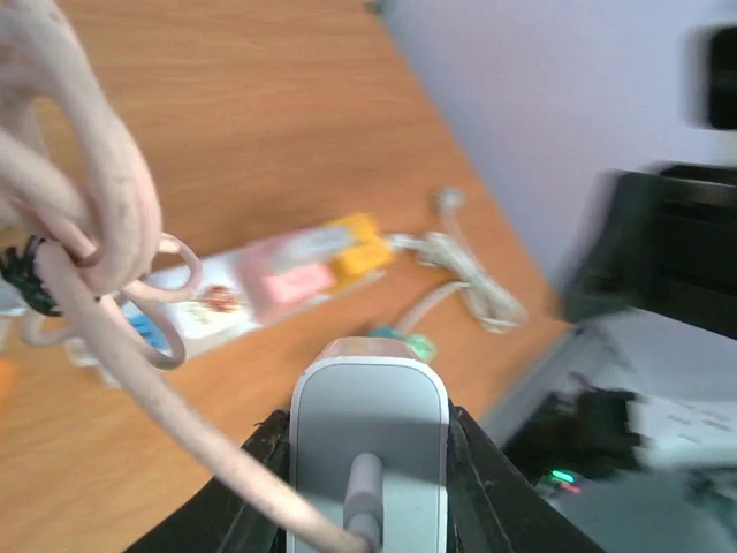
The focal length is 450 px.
Q1. If you measured from the camera, would point (299, 257) or point (665, 78) be closer?
A1. Point (299, 257).

Q2. Is point (256, 490) further back in the scene than point (684, 59)? True or false?
A2. False.

Q3. Not the pixel distance, the real one: how far is point (675, 114) from point (684, 59)?
A3. 2.7 inches.

Q4. What's the range from the camera to point (576, 509)?
A4. 21.0 inches.

Q5. Point (437, 160) is how far from point (576, 509)?
A5. 20.2 inches.

Q6. How far off is point (437, 160) from whoever took this picture?
A6. 28.1 inches.

Q7. Tell me the distance between the camera and point (675, 114).
A7. 24.0 inches.

